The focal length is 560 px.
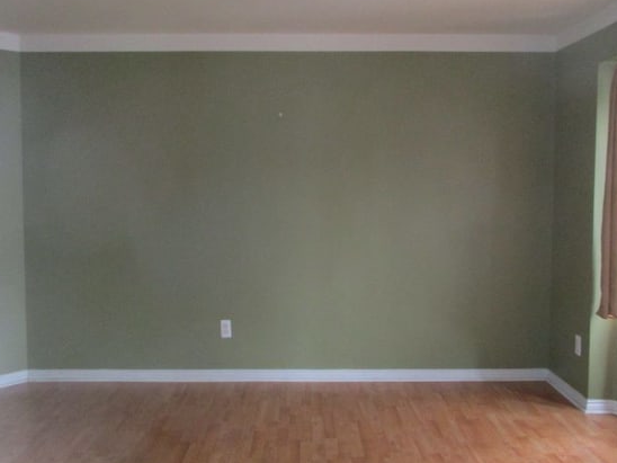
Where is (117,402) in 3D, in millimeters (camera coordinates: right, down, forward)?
(-1253, 1123, 3714)

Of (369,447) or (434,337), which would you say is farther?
(434,337)

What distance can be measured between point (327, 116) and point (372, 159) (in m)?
0.44

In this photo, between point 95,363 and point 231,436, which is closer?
point 231,436

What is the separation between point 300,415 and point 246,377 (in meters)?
0.70

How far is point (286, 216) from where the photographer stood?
4006mm

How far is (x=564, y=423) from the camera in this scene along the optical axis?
3.40 meters

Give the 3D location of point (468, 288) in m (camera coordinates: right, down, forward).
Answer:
(1.15, 0.41, 4.05)

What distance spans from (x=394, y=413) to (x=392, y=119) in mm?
1971

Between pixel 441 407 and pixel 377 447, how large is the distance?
72cm

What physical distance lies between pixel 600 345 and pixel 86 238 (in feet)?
11.5

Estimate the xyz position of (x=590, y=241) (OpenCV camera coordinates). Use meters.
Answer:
(1.75, 0.06, 3.50)

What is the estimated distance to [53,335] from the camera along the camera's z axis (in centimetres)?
407

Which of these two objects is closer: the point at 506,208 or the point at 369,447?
the point at 369,447

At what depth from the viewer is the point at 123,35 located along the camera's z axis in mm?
3892

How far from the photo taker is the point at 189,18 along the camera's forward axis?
349cm

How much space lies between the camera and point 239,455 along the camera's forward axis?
3010mm

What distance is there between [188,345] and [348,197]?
1.56 meters

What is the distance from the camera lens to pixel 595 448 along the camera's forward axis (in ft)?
10.1

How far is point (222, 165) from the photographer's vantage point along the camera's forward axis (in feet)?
13.0

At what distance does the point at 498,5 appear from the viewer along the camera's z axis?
3215 millimetres
